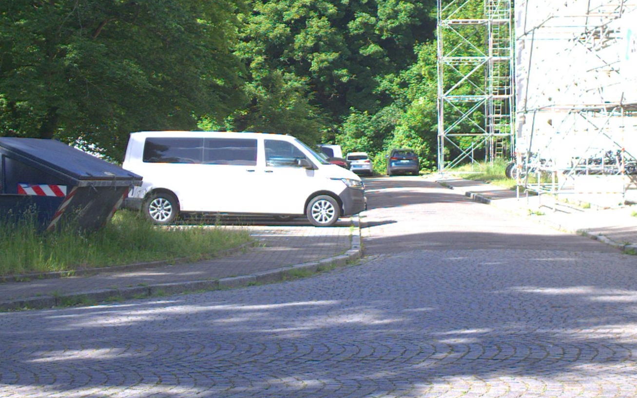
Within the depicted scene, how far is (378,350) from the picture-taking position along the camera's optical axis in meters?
12.2

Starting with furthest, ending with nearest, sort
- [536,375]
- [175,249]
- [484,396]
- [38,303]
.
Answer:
[175,249]
[38,303]
[536,375]
[484,396]

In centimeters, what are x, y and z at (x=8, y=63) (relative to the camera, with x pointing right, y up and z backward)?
(-1014, 439, -5424)

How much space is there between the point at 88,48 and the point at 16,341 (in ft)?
119

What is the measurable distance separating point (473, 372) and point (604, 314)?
14.0 ft

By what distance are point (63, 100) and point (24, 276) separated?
32.1 m

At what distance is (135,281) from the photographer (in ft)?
64.7

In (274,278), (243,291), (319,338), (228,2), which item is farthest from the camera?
(228,2)

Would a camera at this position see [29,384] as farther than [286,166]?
No

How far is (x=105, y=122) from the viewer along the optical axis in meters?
52.4

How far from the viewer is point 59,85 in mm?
49373

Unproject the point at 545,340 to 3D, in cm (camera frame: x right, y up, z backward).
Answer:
(173, -107, -1282)

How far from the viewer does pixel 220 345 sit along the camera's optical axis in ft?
41.2

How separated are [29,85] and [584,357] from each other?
43135 mm

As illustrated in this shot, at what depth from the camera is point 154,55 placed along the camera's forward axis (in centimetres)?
5295

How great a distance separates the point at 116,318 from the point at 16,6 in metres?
36.4

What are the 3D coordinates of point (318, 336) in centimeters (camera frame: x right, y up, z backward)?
(0, -108, -1313)

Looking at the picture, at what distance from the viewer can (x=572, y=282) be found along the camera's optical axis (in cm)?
1902

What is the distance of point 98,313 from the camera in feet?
51.7

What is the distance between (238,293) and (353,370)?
7.38 meters

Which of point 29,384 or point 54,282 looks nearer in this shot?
point 29,384

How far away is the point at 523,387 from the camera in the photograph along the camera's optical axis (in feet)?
34.3

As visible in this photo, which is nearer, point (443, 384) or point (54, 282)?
point (443, 384)
